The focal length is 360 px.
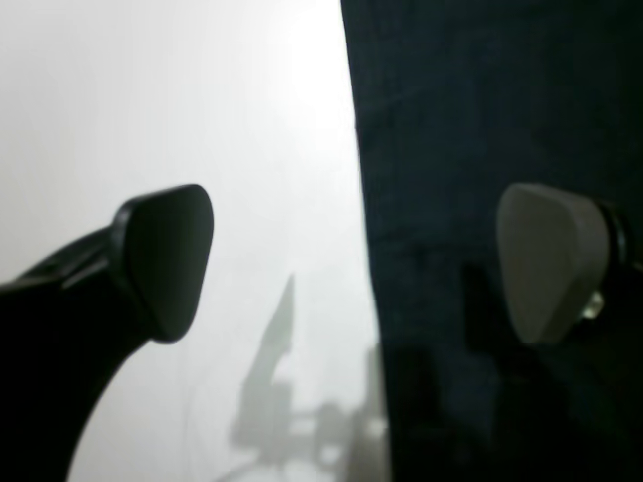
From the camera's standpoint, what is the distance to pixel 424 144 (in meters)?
0.21

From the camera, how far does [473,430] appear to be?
18.2cm

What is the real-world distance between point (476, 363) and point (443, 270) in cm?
5.3

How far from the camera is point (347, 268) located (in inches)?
8.45

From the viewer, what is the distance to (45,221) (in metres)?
0.29

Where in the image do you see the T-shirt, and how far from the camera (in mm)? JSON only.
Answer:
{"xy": [567, 86], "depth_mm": 197}

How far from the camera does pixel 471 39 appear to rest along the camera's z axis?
0.21 metres

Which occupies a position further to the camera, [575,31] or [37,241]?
[37,241]

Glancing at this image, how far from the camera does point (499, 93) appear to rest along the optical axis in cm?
20.8

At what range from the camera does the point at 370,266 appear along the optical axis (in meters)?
0.21

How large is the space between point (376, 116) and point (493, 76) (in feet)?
0.25

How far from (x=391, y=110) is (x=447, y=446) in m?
0.19

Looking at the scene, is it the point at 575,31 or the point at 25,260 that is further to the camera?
the point at 25,260

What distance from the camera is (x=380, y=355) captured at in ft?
0.67

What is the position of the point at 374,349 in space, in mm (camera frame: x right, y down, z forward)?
(30, 62, 204)

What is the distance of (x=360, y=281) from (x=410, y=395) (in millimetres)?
69

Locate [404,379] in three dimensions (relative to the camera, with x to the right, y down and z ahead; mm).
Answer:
(46, 77, 196)
